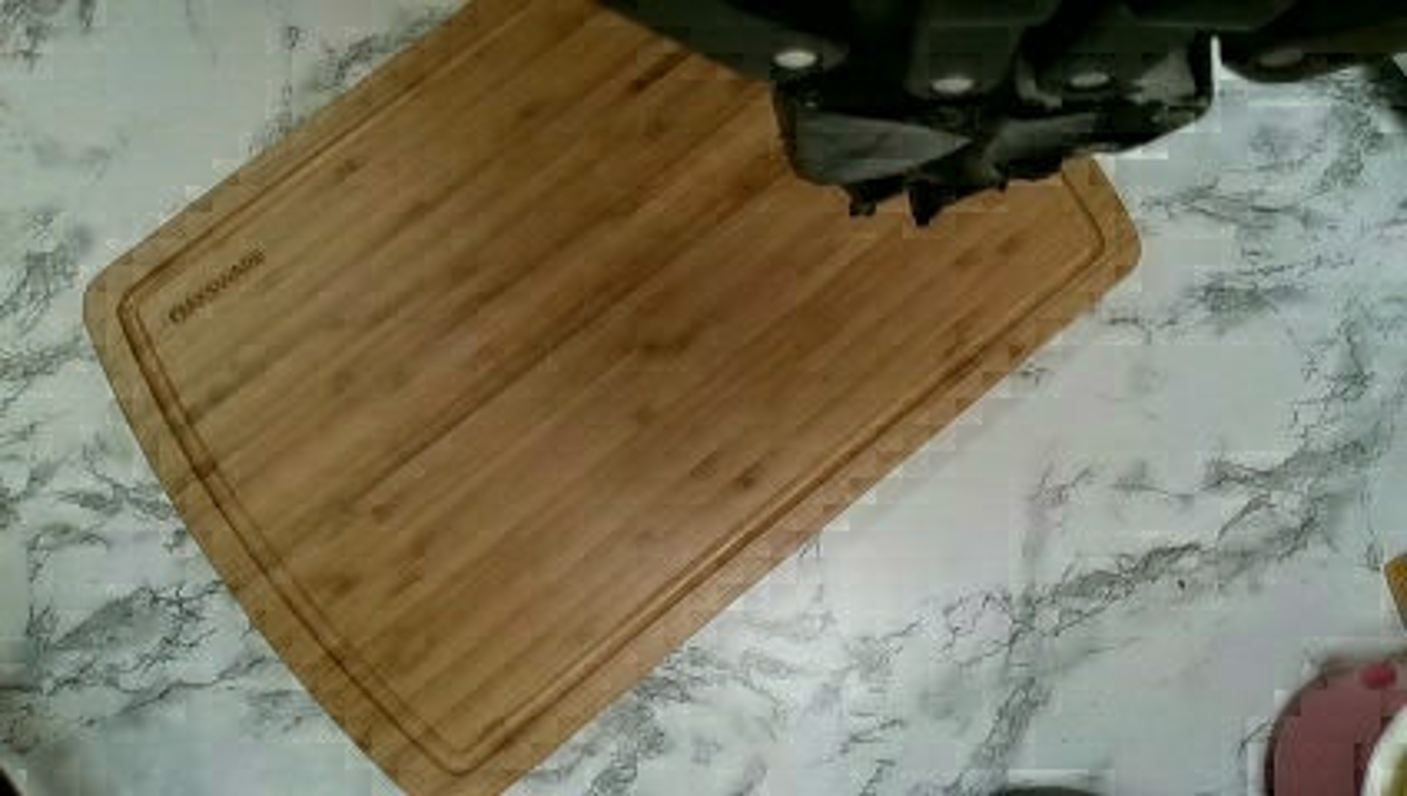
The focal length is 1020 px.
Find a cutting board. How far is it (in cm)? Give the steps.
Location: (549, 399)
Endpoints: (394, 56), (796, 542)
Size in the image = √((796 − 394)² + (542 − 56)²) = 631 px
True size ≈ 29.3 cm
Distance from the camera = focal length × true size ÷ size in the image = 1020 × 29.3 ÷ 631 = 47.4 cm
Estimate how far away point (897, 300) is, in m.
0.458
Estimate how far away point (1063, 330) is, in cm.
47.3
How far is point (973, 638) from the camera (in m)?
0.452
